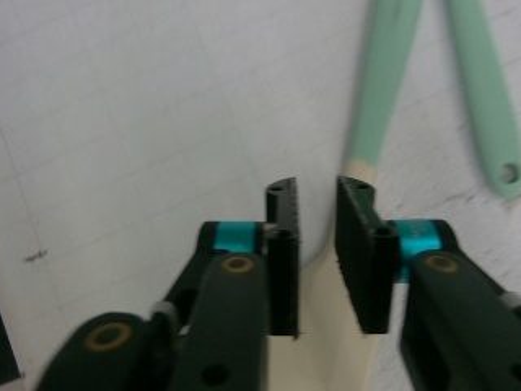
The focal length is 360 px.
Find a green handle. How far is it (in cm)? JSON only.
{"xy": [489, 106], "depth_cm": 13.2}
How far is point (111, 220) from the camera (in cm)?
14.6
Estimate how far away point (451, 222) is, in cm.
13.5
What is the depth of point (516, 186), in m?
0.13
